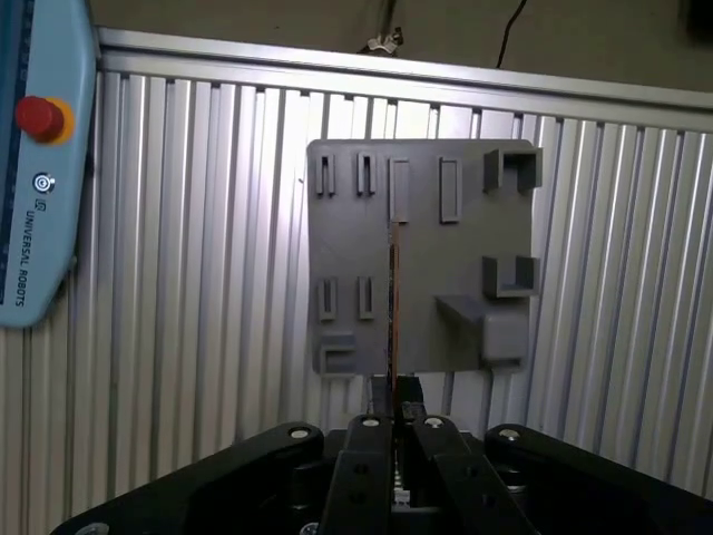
Kindly provide the distance between the spot at pixel (440, 234) and the grey tray at (347, 240). Use a full sentence.
=> From the spot at pixel (440, 234) to the grey tray at (347, 240) it is 8.6cm.
Compute the depth of the grey tray at (347, 240) in camera coordinates. Use a full sentence.
=> From the lens, the grey tray at (347, 240) is about 40.1cm away.
Guess how far the spot at pixel (440, 234) is from the lens. Use a full sentence.
=> The estimated depth of the spot at pixel (440, 234) from the camera is 40.4cm.
